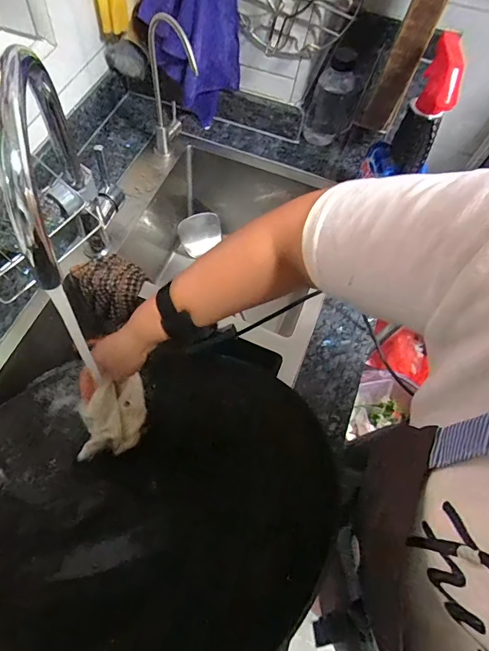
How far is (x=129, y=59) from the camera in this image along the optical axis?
72.7cm

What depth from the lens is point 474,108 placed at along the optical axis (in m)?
1.205

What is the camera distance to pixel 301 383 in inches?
23.25

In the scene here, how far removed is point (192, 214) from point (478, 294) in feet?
2.474

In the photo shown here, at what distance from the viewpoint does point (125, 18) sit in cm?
67.8

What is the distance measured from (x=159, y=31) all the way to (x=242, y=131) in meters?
0.233

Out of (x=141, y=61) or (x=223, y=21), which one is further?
(x=141, y=61)

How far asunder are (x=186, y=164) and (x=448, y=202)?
67.6 centimetres

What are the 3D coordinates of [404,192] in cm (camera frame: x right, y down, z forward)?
(10.1, -8.7, 27.9)

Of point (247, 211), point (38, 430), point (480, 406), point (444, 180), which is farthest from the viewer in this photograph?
point (247, 211)

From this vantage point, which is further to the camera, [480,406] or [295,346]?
[295,346]

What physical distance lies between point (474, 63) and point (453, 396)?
107.0 centimetres

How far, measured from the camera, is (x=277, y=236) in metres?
0.374

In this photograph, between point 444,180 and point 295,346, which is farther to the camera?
point 295,346

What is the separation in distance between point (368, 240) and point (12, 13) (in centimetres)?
66.0

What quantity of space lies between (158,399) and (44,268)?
0.345m

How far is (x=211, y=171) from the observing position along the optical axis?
38.86 inches

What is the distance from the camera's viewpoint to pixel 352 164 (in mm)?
805

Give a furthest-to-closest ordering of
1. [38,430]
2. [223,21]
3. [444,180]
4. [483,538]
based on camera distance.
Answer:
1. [223,21]
2. [38,430]
3. [444,180]
4. [483,538]

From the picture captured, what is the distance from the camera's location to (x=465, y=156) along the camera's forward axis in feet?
3.722

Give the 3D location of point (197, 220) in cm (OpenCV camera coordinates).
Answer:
(-11.1, -23.3, 88.0)

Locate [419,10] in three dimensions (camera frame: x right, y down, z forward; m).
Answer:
(0.203, -0.380, 0.510)

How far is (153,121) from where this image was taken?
79.7cm
